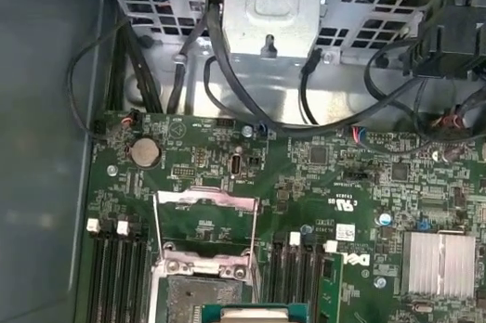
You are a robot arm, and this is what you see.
Give me the width of the finned heat sink, please. Roughly is fine. Tell me briefly.
roughly 5 centimeters

What depth does the camera see the cpu cover at? Roughly is fine. Tell me briefly.
The cpu cover sits about 26 centimeters away.

The cpu cover at [203, 222] to the finned heat sink at [440, 264], how far? Roughly is fine. Tell me briefly.
Best guess: 16 centimeters.

